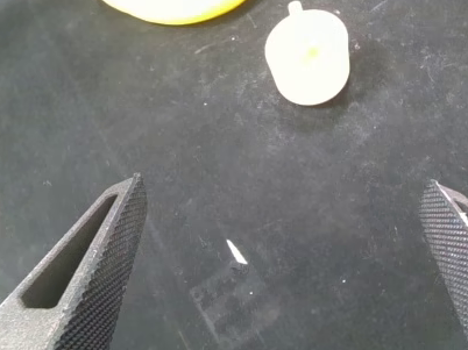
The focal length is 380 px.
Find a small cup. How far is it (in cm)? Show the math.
Position in the image: (310, 58)
Edge pixels: (265, 41), (349, 70)
Span in the image = sqrt((349 - 265)**2 + (70 - 41)**2) = 89 px
Physical span ~ 6.2 cm
Depth = focal length * physical span / span in the image = 380 * 6.2 / 89 = 26.5 cm
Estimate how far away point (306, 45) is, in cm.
25.5
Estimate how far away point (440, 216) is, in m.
0.120
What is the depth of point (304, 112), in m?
0.281
